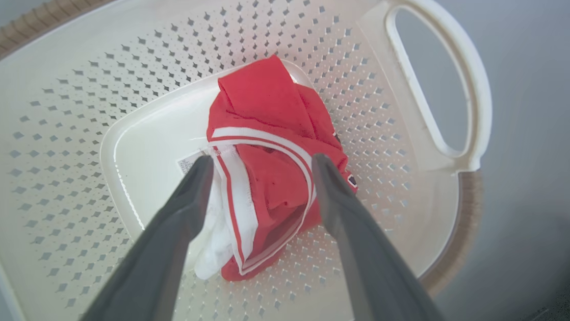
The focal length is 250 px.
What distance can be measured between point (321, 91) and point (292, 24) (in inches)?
3.44

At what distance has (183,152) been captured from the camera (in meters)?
0.28

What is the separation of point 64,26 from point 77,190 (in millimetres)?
135

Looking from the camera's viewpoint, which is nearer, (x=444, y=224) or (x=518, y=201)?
(x=444, y=224)

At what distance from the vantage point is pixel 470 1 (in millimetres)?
315

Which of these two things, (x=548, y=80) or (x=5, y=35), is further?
(x=548, y=80)

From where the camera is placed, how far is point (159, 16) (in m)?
0.16

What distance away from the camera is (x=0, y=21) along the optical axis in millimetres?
182

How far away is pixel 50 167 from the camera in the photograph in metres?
0.18

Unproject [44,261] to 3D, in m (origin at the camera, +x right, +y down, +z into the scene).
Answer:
(-0.161, 0.068, 0.157)

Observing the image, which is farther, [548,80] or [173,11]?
[548,80]

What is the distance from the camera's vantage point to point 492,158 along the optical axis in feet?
1.10

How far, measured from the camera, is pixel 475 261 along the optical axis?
0.35m

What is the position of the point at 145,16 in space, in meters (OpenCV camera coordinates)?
(-0.095, -0.098, 0.159)

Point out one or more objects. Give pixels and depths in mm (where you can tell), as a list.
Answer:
- low cream-white perforated plastic basket [45,138]: 178 mm
- paper label [187,163]
- crumpled red fabric garment [270,118]

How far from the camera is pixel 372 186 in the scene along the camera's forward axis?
10.34 inches

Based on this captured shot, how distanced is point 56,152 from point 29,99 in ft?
0.16

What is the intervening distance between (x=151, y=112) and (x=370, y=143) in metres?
0.24
